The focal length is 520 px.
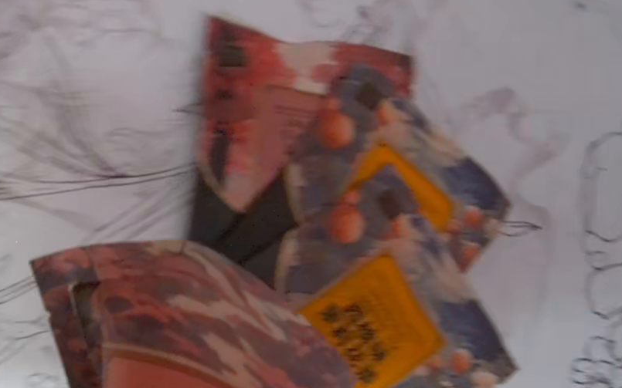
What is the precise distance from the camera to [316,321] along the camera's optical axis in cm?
17.8

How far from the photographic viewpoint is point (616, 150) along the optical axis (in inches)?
9.69

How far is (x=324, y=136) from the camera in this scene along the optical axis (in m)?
0.197

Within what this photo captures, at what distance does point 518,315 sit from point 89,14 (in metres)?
0.189

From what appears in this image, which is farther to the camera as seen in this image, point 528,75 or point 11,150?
point 528,75

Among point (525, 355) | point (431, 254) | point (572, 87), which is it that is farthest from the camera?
point (572, 87)

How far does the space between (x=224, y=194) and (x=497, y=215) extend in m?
0.103

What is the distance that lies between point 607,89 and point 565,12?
1.25 inches

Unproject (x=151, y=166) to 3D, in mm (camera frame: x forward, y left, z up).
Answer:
(180, 56, 10)

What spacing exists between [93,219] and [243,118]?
0.061 meters

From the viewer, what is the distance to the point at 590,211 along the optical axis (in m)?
0.239

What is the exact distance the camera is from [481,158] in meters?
0.226

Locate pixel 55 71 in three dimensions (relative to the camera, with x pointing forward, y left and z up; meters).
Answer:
(0.172, 0.088, 0.041)

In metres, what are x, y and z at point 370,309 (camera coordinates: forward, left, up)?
(0.185, -0.018, -0.037)

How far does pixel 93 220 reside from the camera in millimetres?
170

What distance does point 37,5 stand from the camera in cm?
17.3

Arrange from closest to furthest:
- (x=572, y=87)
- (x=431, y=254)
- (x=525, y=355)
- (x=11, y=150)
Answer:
1. (x=11, y=150)
2. (x=431, y=254)
3. (x=525, y=355)
4. (x=572, y=87)

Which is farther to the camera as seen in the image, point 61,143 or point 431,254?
point 431,254

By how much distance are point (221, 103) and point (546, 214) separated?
0.130 meters

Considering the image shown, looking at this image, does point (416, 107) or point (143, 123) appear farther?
point (416, 107)

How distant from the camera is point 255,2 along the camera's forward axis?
0.664 ft

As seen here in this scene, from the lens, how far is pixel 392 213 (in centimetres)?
19.7
